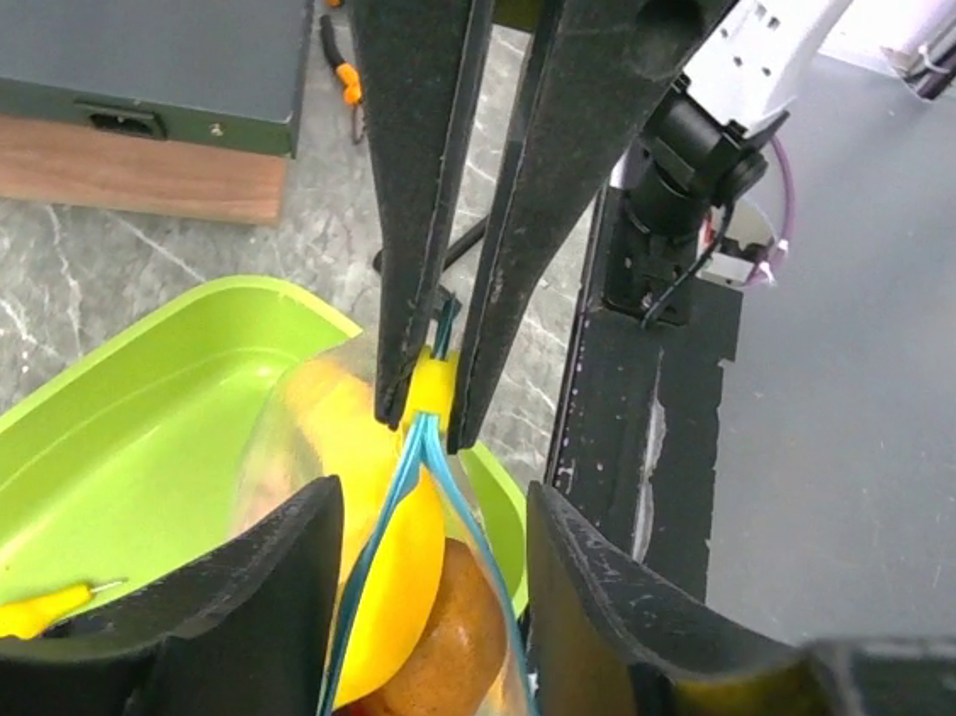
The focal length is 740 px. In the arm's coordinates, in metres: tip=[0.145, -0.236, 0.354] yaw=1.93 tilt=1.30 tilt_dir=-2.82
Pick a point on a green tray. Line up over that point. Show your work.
Green tray: pixel (78, 492)
Going straight down, the gripper lands at: (435, 497)
Offset right in the picture ≈ -0.193 m
Offset up in the picture ≈ 0.091 m
Picture right, in the arm's axes = (cos(yaw), sin(yaw)) = (cos(1.93), sin(1.93)) = (-0.352, 0.936)
Picture up, in the arm's axes = (-sin(yaw), cos(yaw)) = (-0.936, -0.352)
Move = offset right × picture right + offset up × picture up = -0.193 × (-0.352, 0.936) + 0.091 × (-0.936, -0.352) = (-0.017, -0.213) m
New position = tip + move = (0.145, -0.236) + (-0.017, -0.213) = (0.128, -0.449) m
Distance to move = √((-0.017)² + (-0.213)²) = 0.214 m
Lined up already (within 0.02 m)? 0.214 ≥ 0.02, so no
